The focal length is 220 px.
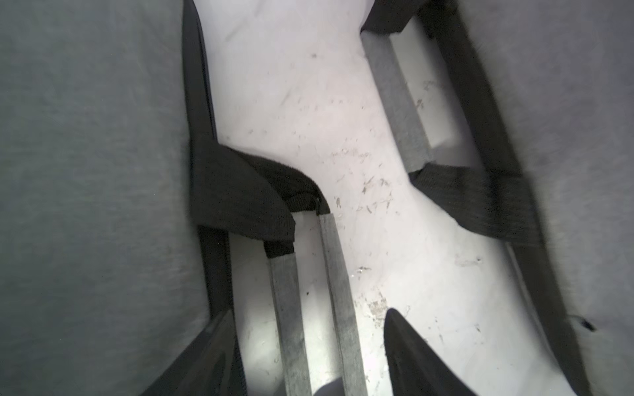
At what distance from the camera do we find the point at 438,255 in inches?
6.04

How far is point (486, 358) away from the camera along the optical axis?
0.489ft

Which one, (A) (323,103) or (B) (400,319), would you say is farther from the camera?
(A) (323,103)

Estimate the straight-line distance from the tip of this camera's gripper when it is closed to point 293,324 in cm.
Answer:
4.0

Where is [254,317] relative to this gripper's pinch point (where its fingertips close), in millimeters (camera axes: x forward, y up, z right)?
(31, -15, -34)

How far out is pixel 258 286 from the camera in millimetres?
129

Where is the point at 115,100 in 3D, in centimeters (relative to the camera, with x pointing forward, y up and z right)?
(9.7, 3.9, -8.7)

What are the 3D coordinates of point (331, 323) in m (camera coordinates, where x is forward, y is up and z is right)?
(0.134, -0.073, 0.011)

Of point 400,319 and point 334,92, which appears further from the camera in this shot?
point 334,92

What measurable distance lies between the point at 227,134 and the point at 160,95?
0.130 feet

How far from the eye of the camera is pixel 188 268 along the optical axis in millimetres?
100

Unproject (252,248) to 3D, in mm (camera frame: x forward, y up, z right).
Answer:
(132, -29, -36)

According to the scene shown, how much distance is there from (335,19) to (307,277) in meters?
0.175

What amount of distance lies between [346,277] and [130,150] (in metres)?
0.127

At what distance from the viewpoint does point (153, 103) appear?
10.4cm

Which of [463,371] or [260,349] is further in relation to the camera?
[463,371]

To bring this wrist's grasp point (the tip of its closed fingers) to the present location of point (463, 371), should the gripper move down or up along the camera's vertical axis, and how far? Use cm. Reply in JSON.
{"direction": "down", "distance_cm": 5.8}

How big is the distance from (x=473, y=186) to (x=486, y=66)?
0.067 m

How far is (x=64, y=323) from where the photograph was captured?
83 mm

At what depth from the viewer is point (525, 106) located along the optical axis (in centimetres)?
12.8

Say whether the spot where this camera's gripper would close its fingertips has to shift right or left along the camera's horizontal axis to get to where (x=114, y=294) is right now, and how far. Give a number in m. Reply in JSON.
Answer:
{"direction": "left", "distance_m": 0.080}

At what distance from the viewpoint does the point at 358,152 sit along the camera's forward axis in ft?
0.506

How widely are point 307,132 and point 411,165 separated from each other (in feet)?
0.246

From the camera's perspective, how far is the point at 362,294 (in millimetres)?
140

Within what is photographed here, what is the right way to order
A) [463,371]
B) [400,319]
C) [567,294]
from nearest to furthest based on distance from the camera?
[400,319], [567,294], [463,371]

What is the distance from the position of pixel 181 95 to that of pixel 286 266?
10.3 cm

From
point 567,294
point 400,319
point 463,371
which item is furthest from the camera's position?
point 463,371
